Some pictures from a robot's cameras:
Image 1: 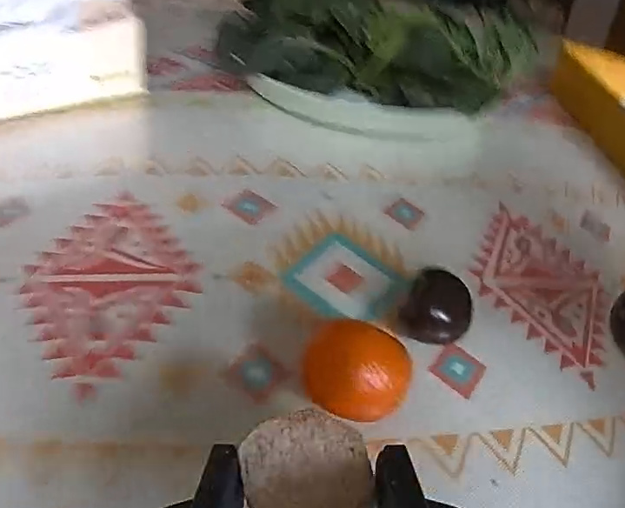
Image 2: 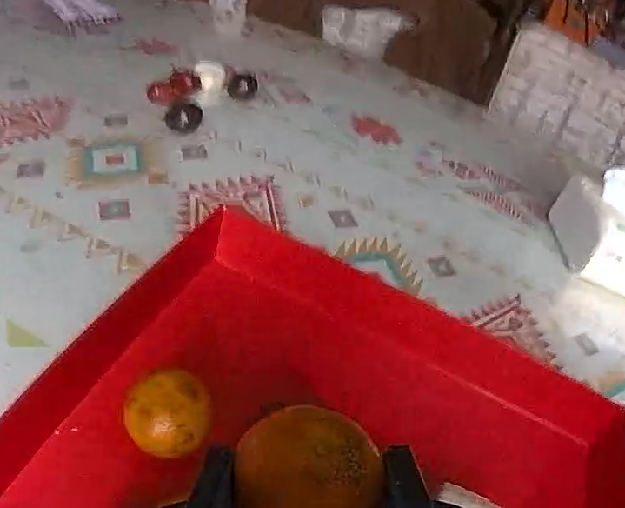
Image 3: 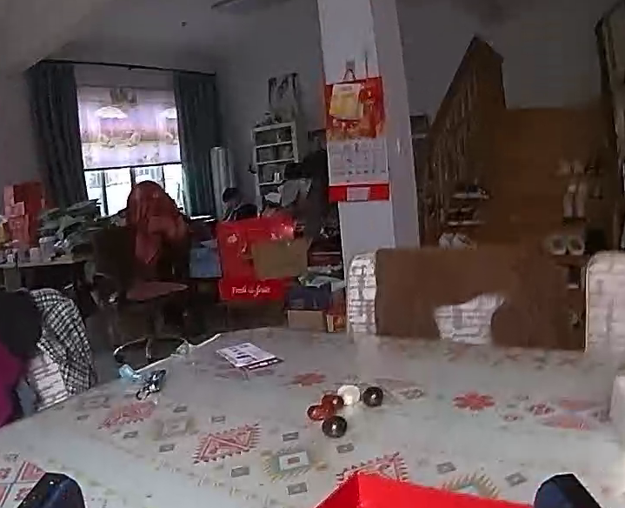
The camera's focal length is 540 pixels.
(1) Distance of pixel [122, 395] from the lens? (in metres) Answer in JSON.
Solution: {"value_m": 0.745}
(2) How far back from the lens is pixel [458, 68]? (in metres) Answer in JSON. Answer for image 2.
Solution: {"value_m": 0.841}
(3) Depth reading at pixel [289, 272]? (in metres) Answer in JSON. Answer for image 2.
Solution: {"value_m": 0.266}
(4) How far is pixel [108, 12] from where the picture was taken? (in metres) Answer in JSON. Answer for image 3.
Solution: {"value_m": 4.103}
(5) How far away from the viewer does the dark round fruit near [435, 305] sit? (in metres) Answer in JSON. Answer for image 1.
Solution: {"value_m": 0.178}
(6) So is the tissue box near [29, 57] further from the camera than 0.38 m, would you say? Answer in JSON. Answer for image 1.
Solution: {"value": false}
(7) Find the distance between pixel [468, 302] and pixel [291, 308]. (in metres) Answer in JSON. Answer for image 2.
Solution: {"value_m": 0.120}
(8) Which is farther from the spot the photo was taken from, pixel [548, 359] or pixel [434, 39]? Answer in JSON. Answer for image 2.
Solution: {"value": "pixel [434, 39]"}
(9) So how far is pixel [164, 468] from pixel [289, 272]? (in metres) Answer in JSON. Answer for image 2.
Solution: {"value_m": 0.117}
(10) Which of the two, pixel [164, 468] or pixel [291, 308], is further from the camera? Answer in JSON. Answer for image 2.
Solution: {"value": "pixel [291, 308]"}
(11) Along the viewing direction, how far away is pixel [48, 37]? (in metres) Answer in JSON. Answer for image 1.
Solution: {"value_m": 0.259}
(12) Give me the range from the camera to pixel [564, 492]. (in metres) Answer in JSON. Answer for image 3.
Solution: {"value_m": 0.090}
